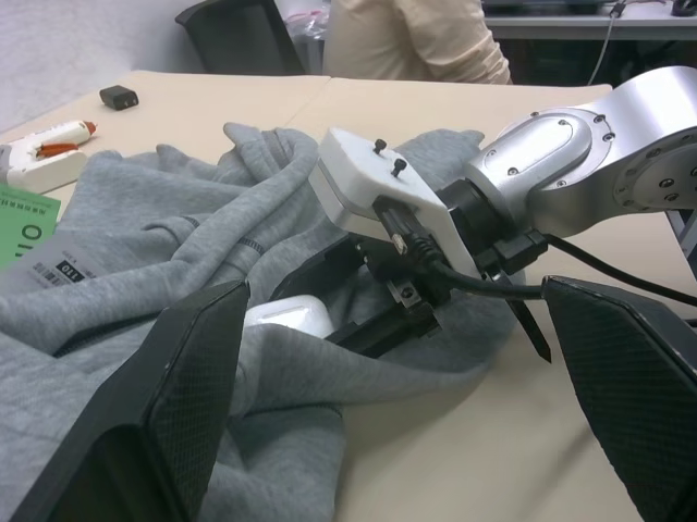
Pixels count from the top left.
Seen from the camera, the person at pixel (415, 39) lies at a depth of 79.3 centimeters.
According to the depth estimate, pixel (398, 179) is 18.8 centimeters from the camera.
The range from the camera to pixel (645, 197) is 20.9 centimeters.
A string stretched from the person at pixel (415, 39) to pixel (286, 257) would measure 68.6 centimeters.
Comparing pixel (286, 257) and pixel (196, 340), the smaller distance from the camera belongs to pixel (196, 340).
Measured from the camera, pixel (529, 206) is 21.4 centimeters away.
